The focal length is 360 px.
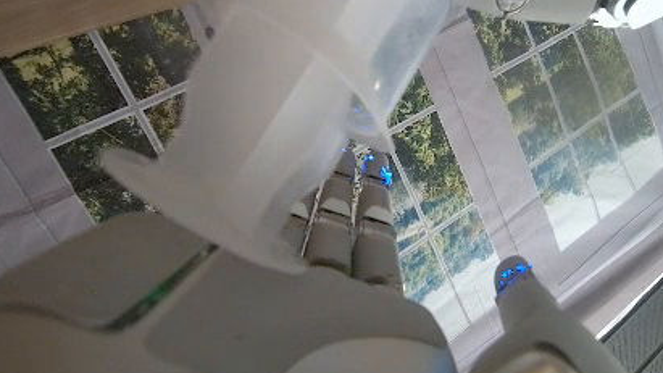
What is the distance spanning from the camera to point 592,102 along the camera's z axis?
0.746 m

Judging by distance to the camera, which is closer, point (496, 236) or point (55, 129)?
point (55, 129)

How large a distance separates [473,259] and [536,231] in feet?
0.537

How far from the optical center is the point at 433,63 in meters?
0.668

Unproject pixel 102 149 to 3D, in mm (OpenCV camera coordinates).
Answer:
(-314, -49, 564)

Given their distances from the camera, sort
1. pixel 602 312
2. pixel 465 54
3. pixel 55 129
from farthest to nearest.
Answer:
1. pixel 602 312
2. pixel 465 54
3. pixel 55 129

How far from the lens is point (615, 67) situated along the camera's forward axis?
759 mm

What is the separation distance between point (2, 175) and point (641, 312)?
209.2cm

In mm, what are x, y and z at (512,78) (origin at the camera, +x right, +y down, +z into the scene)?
(378, -209, 703)

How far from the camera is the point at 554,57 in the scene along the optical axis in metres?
0.723

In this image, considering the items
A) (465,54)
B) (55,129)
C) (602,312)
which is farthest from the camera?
(602,312)

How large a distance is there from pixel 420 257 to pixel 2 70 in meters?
0.658

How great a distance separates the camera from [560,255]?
0.732m

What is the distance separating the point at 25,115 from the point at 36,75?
0.052m

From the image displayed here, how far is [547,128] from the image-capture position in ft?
2.368

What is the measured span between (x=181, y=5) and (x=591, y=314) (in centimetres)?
97.1

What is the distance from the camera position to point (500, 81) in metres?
0.698

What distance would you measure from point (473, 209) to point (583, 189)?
292 mm

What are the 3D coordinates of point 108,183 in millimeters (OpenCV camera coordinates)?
(-307, -5, 566)

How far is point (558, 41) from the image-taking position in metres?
0.726

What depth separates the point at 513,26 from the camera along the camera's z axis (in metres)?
0.703

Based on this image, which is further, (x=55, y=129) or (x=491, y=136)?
(x=491, y=136)
